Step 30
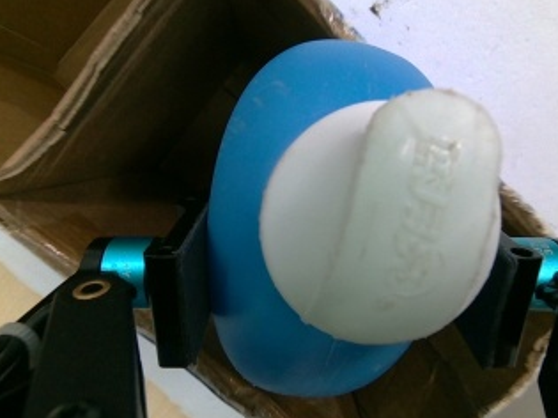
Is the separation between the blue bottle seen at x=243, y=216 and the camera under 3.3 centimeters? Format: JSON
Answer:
{"answer": false}
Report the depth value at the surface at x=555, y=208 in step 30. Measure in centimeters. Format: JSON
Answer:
{"answer_cm": 26.2}
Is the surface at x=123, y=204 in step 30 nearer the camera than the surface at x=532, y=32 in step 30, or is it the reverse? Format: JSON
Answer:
{"answer": "surface at x=123, y=204 in step 30"}
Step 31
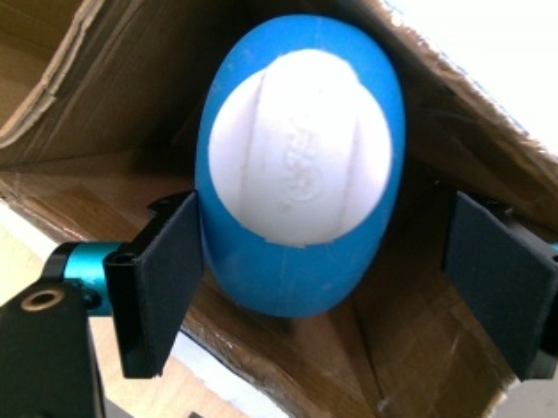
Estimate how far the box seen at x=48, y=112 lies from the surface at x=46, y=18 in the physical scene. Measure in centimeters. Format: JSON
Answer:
{"answer_cm": 17.0}
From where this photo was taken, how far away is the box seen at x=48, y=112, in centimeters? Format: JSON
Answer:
{"answer_cm": 10.3}
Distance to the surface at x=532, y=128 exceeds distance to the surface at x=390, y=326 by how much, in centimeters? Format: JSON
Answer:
{"answer_cm": 5.6}
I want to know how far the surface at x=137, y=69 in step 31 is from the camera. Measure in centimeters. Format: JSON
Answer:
{"answer_cm": 14.0}
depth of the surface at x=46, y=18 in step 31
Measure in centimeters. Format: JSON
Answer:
{"answer_cm": 22.9}
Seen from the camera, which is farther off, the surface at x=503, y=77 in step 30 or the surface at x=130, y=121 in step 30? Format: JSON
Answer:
{"answer": "surface at x=503, y=77 in step 30"}
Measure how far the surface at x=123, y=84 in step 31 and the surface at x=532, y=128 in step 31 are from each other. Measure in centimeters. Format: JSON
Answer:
{"answer_cm": 24.2}
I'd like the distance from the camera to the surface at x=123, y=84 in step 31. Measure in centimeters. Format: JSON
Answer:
{"answer_cm": 13.7}
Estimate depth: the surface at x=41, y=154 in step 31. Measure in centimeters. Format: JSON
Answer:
{"answer_cm": 11.9}
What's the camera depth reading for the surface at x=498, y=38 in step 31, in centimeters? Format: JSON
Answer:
{"answer_cm": 23.4}
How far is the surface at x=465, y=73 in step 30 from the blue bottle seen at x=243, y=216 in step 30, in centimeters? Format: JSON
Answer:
{"answer_cm": 23.5}
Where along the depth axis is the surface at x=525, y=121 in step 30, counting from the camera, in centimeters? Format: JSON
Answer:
{"answer_cm": 25.5}
